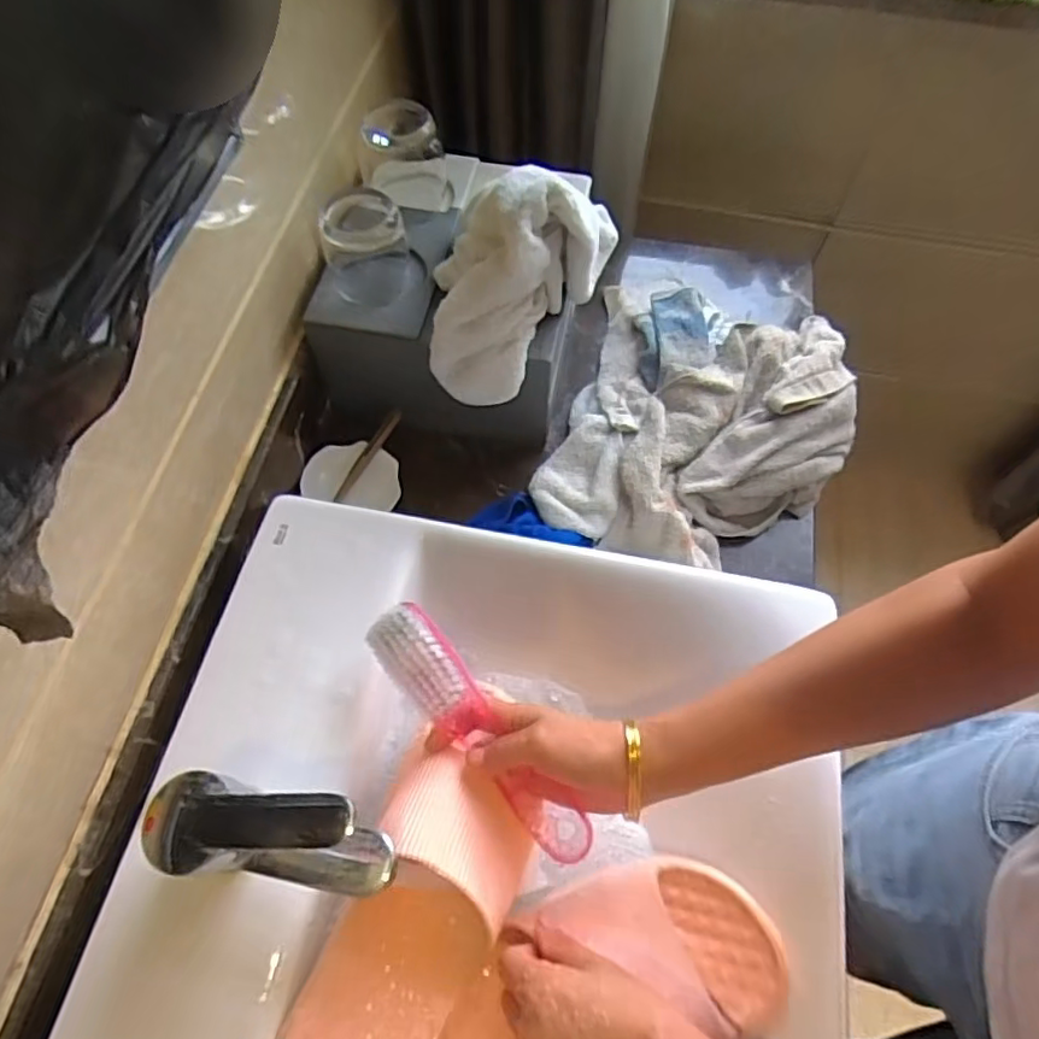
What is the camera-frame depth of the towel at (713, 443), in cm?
67.0
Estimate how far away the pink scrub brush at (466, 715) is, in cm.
42.5
